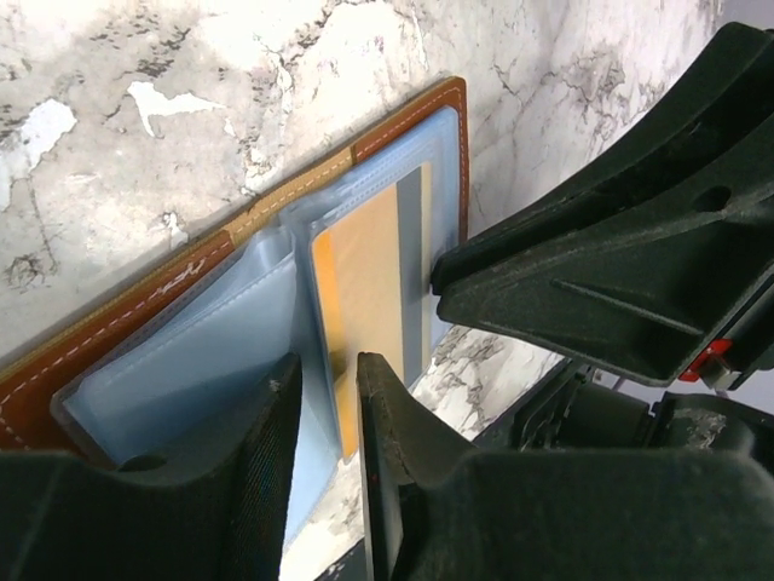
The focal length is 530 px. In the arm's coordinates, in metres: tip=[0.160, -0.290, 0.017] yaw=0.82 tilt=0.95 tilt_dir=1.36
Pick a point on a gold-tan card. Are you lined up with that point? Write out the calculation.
Gold-tan card: pixel (363, 274)
Where the gripper would land if lowered vertically: (325, 361)
Offset right in the image ~ 0.017 m
Offset up in the image ~ 0.021 m
Image right, in the arm's axes = (cos(yaw), sin(yaw)) = (cos(0.82), sin(0.82)) = (0.682, 0.731)
Image up, in the arm's axes = (-sin(yaw), cos(yaw)) = (-0.731, 0.682)
Move = offset right * image right + offset up * image up = 0.017 * (0.682, 0.731) + 0.021 * (-0.731, 0.682) = (-0.004, 0.027) m
New position = tip + move = (0.160, -0.290) + (-0.004, 0.027) = (0.156, -0.263) m
Distance to move = sqrt((-0.004)**2 + 0.027**2) = 0.027 m
Lined up (within 0.02 m)? 0.027 >= 0.02, so no
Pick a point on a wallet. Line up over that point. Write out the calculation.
Wallet: pixel (188, 363)
Where the gripper would land if lowered vertically: (325, 361)
Offset right in the image ~ -0.041 m
Offset up in the image ~ 0.018 m
Image right, in the arm's axes = (cos(yaw), sin(yaw)) = (cos(0.82), sin(0.82)) = (0.682, 0.731)
Image up, in the arm's axes = (-sin(yaw), cos(yaw)) = (-0.731, 0.682)
Move = offset right * image right + offset up * image up = -0.041 * (0.682, 0.731) + 0.018 * (-0.731, 0.682) = (-0.041, -0.018) m
New position = tip + move = (0.160, -0.290) + (-0.041, -0.018) = (0.119, -0.308) m
Distance to move = sqrt((-0.041)**2 + (-0.018)**2) = 0.045 m
Lined up already (within 0.02 m)? 0.045 >= 0.02, so no
